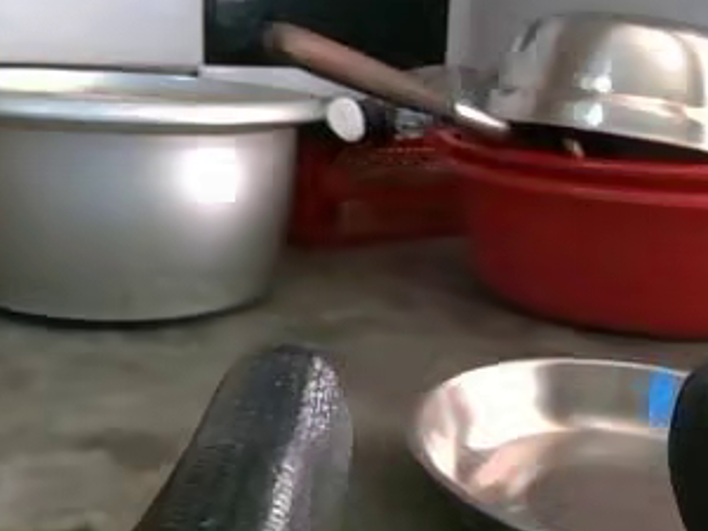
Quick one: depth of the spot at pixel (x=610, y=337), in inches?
21.8
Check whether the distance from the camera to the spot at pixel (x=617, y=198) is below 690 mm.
Yes.
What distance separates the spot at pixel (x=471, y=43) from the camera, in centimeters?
102.7
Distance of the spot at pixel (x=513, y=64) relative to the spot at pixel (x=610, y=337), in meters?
0.183
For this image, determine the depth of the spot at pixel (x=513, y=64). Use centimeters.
60.3
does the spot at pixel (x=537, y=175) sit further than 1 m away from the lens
No.
